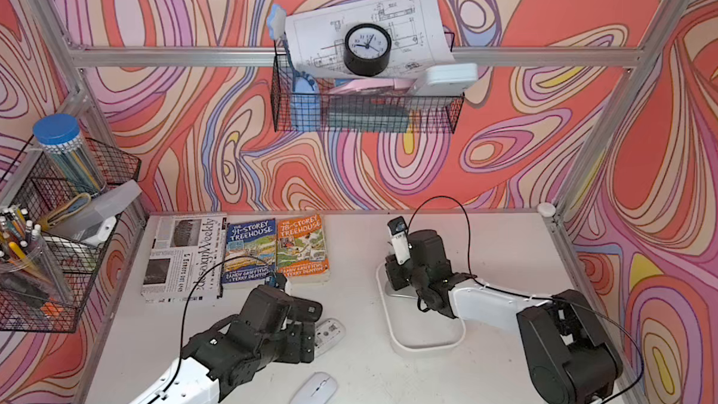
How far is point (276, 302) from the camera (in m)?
0.610
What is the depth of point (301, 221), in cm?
116.6
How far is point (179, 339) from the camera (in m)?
0.561
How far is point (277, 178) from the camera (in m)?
1.182
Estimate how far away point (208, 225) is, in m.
1.146
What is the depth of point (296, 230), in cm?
115.1
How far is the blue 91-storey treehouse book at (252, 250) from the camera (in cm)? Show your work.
Edges: (226, 250), (277, 250)
Physical size: about 13.0 cm
Size in the image = 277 - 226 = 51 px
Focal length: about 440 px
Depth = focal length * physical size / size in the image = 440 * 13.0 / 51 = 112.2 cm
